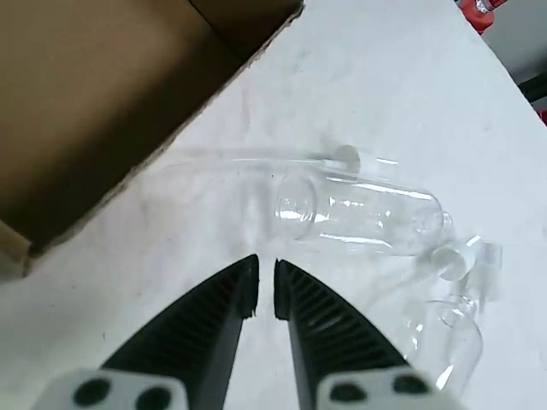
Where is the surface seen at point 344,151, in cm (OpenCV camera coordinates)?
(3.7, -3.1, 22.0)

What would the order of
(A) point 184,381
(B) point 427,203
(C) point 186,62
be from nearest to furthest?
(A) point 184,381
(C) point 186,62
(B) point 427,203

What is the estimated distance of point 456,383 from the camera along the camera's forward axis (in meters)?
0.247

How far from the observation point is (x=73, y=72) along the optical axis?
159 millimetres

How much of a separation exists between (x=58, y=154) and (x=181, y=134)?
0.053 meters

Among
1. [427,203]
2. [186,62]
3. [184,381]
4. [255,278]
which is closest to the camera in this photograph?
[184,381]

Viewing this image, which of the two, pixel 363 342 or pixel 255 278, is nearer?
pixel 363 342

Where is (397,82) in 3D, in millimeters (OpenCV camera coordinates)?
(89, -93, 294)

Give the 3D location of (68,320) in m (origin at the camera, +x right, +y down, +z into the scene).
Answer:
(-0.077, 0.042, 0.140)

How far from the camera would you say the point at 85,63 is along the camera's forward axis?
0.162 meters

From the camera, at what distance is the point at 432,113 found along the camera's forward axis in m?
0.311

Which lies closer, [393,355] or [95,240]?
[393,355]

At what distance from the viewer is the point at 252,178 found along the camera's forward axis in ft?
0.655

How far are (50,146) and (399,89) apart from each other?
239 mm

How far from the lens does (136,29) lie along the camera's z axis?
0.179 m

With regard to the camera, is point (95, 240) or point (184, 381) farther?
point (95, 240)

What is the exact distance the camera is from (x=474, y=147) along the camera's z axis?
33.5 centimetres

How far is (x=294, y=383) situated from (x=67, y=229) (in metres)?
0.120

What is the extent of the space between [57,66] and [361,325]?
0.499 ft

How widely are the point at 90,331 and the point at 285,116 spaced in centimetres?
14.6

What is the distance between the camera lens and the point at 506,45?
192.2 cm

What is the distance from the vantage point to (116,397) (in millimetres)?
69

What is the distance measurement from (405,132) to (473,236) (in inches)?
3.83
